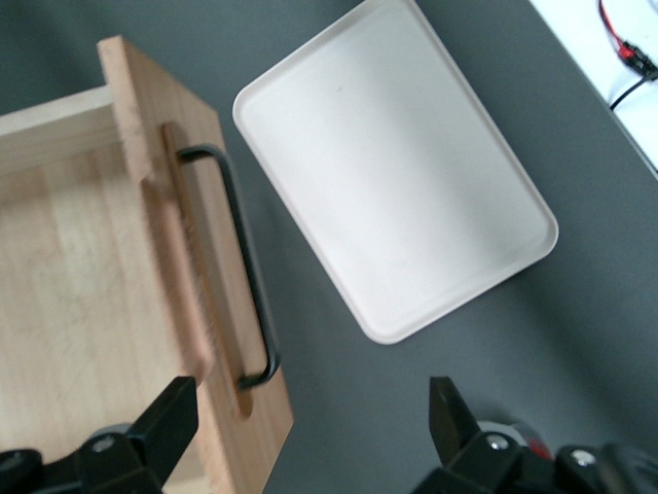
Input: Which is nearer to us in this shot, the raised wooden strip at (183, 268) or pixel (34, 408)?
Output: the raised wooden strip at (183, 268)
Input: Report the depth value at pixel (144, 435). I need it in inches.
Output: 4.1 inches
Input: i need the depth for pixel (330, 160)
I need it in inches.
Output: 20.4 inches
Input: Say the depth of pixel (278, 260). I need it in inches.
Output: 21.0 inches
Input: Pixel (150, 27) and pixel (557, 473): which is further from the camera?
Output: pixel (150, 27)
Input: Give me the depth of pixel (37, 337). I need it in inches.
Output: 13.8 inches
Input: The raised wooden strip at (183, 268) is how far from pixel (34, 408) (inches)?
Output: 9.7 inches
